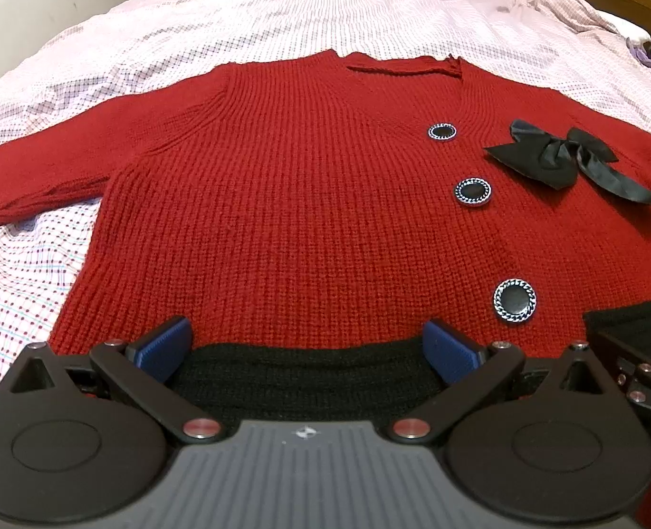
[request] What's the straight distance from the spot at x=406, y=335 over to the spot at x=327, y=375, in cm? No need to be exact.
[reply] Approx. 4 cm.
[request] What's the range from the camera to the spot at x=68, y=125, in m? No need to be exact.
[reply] Approx. 0.25 m.
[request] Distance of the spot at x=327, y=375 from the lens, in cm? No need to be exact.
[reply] Approx. 14 cm.
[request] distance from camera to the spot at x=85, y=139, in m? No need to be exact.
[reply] Approx. 0.23 m.
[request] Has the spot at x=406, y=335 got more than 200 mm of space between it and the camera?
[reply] No.
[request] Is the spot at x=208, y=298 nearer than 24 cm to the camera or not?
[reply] Yes.
